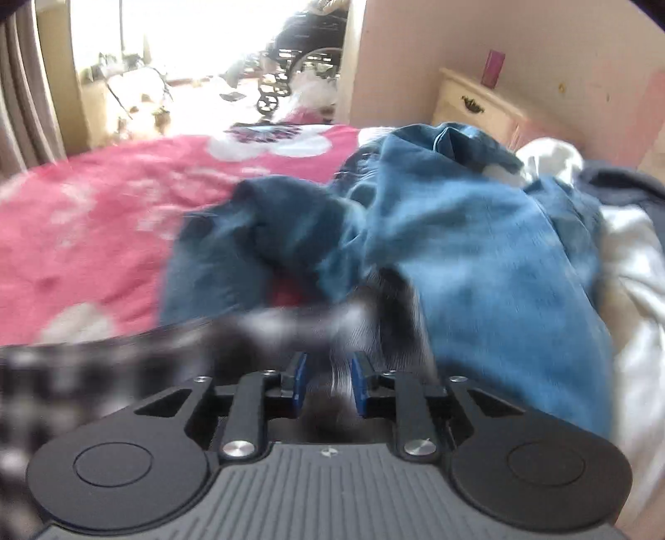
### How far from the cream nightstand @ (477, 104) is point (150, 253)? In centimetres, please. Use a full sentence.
distance from point (150, 253) to the cream nightstand @ (477, 104) is roughly 111.6 cm

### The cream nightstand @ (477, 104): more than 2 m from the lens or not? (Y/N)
N

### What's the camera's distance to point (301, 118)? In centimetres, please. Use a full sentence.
Point (301, 118) lies at roughly 142.1 cm from the camera.

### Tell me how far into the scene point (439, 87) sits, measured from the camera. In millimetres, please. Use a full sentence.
Seen from the camera, point (439, 87) lies at a depth of 1140 mm.

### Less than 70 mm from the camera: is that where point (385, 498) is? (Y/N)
Y

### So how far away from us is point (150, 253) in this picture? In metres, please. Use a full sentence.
The distance between the lens and point (150, 253) is 0.277 m.

